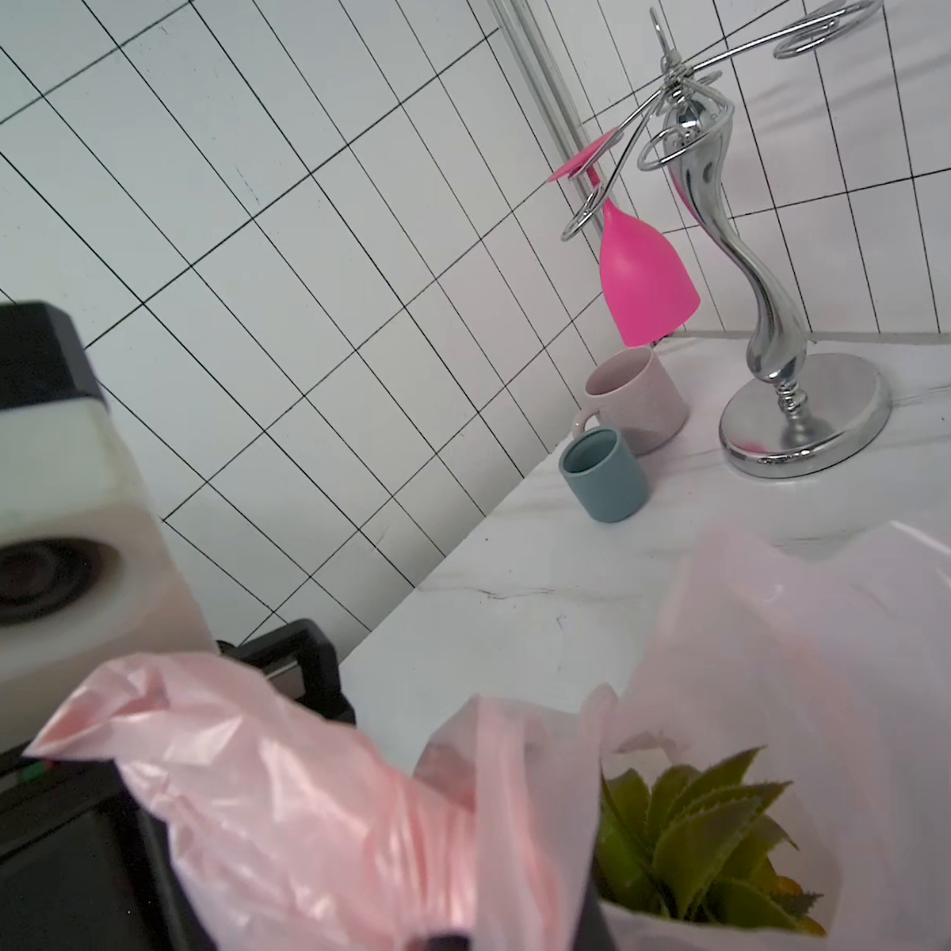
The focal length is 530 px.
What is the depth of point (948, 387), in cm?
45.1
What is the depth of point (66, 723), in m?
0.086
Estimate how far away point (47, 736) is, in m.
0.085
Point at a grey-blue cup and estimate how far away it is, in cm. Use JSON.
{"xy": [597, 464], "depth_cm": 59.1}
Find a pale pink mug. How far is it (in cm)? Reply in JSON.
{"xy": [634, 398], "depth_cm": 59.1}
